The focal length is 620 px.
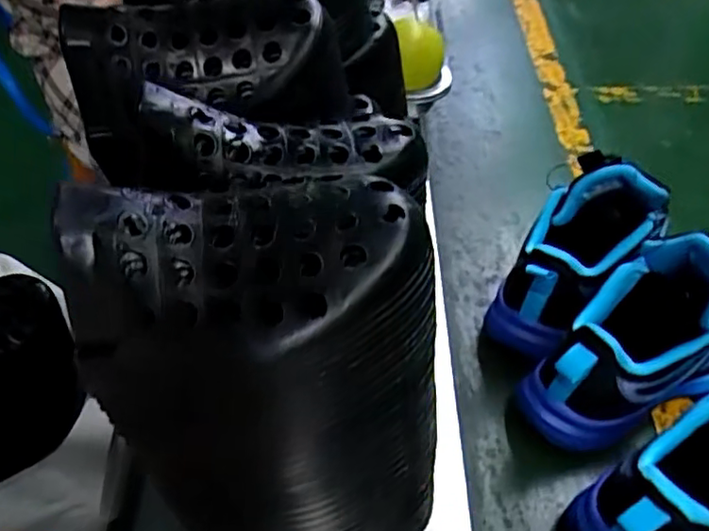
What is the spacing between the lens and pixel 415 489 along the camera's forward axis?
342 millimetres

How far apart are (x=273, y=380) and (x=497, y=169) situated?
580 mm

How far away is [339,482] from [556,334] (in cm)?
28.0

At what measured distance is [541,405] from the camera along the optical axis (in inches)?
18.86

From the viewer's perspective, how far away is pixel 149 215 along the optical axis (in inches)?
9.08

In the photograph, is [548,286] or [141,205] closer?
[141,205]

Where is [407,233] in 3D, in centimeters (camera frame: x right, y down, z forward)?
(1.8, -1.0, 24.5)

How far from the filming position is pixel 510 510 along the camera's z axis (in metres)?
0.45

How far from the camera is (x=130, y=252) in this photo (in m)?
0.22

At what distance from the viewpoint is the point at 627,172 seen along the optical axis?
0.51 metres

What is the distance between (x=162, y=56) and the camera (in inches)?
14.45

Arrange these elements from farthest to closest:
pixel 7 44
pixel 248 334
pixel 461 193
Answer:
1. pixel 7 44
2. pixel 461 193
3. pixel 248 334

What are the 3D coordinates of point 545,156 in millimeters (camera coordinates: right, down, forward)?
(213, -118, 788)

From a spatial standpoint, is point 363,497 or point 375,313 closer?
point 375,313

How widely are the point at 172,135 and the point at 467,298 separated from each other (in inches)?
15.12

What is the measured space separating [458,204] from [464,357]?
0.726ft

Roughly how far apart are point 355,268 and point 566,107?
678 millimetres

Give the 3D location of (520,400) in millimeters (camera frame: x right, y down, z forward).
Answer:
(129, 111, 505)

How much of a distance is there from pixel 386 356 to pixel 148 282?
100 mm

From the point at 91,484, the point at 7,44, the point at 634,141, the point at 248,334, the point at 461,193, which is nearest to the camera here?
the point at 248,334

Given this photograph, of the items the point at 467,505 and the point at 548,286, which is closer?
the point at 467,505

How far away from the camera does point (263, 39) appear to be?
36.5 centimetres

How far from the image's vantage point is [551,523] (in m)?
0.45
